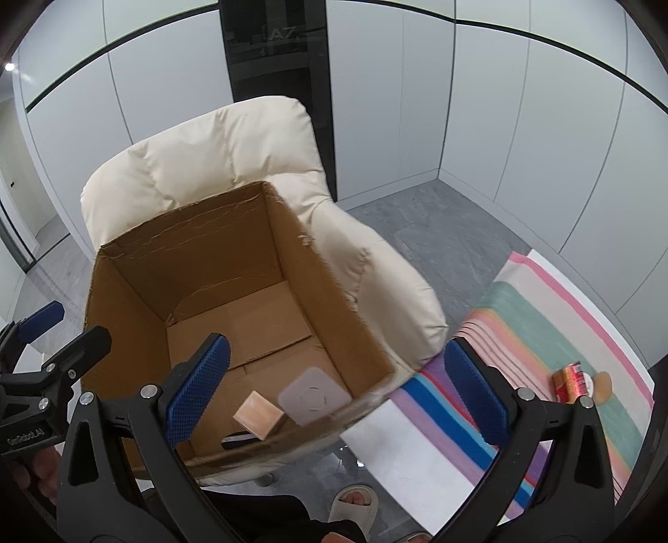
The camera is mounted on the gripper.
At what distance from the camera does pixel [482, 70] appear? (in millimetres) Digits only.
846
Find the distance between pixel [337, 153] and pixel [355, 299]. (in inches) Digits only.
32.3
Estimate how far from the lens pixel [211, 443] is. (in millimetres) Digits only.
277
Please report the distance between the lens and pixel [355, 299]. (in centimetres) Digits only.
45.2
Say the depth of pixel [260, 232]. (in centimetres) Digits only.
39.2
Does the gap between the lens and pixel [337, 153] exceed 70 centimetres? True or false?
true
